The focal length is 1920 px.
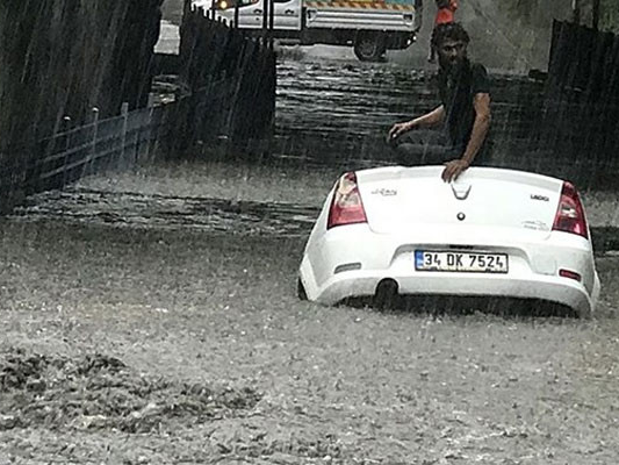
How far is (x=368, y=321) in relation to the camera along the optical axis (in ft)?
34.2

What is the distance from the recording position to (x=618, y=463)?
7151mm

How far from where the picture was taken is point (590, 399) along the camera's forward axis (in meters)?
8.38

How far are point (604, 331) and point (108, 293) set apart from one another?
2995 mm

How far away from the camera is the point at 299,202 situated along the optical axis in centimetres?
1786

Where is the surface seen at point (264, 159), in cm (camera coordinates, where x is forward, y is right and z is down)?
(2231, -52, -84)

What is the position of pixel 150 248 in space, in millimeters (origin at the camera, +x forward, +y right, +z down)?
(14029, -1153, 114)

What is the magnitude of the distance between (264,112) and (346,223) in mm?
16134

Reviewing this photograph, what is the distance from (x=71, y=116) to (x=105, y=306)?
1031cm

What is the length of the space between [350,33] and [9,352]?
40.8 meters

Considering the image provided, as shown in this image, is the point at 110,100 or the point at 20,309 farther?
the point at 110,100

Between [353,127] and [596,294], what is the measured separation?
53.2ft

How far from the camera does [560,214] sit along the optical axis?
1081 cm

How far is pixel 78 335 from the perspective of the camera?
31.7 feet

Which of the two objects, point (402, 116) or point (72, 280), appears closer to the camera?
point (72, 280)

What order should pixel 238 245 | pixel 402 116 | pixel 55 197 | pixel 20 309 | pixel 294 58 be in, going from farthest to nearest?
pixel 294 58 > pixel 402 116 > pixel 55 197 > pixel 238 245 > pixel 20 309

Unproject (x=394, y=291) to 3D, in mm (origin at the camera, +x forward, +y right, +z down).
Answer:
(10553, 466, 323)

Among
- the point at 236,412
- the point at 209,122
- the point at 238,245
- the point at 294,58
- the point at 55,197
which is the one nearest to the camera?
the point at 236,412

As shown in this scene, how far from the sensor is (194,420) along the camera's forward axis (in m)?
7.65

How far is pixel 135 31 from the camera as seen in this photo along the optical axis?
24.2 metres

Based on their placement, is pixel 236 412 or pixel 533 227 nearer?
pixel 236 412

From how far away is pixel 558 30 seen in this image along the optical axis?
44.9m

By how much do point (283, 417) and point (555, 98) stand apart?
29.9 metres
